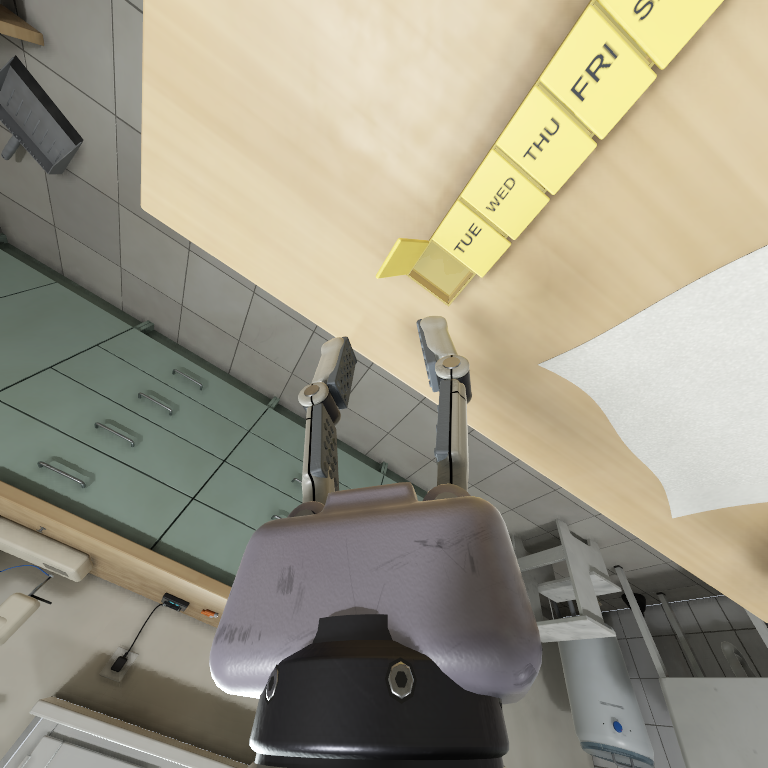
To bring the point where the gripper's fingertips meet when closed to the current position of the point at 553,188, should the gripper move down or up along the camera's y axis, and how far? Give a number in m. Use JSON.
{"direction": "up", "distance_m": 0.089}

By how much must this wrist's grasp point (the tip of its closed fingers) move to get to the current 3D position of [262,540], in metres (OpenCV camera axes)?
(-0.025, 0.043, -0.070)

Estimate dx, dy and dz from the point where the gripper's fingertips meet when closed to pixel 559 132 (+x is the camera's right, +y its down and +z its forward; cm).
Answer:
(8.2, -10.7, 0.6)

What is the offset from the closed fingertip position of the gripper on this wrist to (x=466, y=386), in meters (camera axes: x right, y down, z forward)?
(0.029, 0.012, -0.027)

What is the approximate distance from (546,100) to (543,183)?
32 mm

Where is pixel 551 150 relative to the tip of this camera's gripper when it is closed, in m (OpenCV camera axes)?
(0.081, -0.102, 0.010)

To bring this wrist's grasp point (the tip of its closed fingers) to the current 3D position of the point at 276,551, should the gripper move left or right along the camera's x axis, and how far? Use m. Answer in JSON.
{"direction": "left", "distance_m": 0.022}

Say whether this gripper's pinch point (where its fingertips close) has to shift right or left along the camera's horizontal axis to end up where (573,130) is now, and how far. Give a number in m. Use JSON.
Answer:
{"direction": "right", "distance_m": 0.088}

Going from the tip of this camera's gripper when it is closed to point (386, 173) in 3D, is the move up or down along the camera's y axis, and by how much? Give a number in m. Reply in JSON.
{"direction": "up", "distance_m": 0.119}

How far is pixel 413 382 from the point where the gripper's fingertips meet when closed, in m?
0.14

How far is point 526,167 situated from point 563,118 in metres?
0.02

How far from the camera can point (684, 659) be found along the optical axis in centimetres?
176.5

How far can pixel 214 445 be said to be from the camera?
4.161 feet

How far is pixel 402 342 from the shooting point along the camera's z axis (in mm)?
245

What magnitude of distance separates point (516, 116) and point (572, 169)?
3.7 cm

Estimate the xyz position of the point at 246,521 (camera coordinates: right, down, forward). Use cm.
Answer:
(-55.0, 55.0, 115.3)

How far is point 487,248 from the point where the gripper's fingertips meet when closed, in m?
0.10

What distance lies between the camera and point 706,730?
1.23 metres

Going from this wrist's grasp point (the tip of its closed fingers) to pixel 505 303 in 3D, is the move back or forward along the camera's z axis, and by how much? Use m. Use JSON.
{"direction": "forward", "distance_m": 0.078}

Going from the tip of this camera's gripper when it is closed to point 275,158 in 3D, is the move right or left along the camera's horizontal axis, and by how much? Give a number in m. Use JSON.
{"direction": "left", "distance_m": 0.071}
